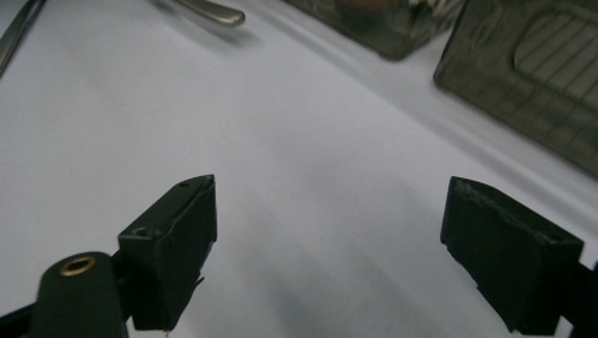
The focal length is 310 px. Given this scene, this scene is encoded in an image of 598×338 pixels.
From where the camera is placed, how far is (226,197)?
148 mm

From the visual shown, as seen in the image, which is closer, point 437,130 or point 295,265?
point 295,265

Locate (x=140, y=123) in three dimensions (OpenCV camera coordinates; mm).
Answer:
(-93, -27, 179)

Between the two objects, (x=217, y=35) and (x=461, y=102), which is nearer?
(x=461, y=102)

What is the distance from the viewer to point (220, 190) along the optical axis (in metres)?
0.15

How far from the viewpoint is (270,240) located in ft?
0.44

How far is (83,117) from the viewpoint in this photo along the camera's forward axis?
0.599 feet

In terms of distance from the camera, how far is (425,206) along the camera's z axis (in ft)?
0.47

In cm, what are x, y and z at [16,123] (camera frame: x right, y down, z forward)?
(-16.8, -2.7, 18.1)

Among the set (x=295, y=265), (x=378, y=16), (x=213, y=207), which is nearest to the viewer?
(x=213, y=207)

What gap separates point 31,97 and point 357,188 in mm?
211

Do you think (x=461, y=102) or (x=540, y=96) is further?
(x=461, y=102)

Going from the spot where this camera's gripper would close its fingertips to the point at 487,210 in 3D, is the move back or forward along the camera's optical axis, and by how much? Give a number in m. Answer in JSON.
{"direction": "back", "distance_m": 0.035}

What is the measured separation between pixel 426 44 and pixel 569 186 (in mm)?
127

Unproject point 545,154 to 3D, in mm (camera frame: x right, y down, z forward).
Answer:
(129, -8, 160)

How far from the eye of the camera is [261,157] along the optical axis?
6.38 inches

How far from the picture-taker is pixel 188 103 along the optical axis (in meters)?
0.19

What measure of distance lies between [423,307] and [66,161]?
0.19 meters

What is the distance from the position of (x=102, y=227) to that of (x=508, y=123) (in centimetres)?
21.4

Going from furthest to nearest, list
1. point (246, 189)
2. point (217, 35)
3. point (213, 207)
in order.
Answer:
point (217, 35), point (246, 189), point (213, 207)

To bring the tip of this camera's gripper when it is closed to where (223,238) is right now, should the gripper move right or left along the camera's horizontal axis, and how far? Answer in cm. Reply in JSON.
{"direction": "left", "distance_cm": 4.2}

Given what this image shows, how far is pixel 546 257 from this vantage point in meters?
0.06

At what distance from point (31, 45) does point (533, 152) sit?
0.34 meters

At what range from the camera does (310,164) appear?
15.9cm

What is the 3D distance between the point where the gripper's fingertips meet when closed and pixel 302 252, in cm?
3.5

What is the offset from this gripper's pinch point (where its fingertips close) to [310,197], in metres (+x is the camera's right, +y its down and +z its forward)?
(-0.003, 0.007, 0.035)

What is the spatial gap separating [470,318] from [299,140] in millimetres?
111
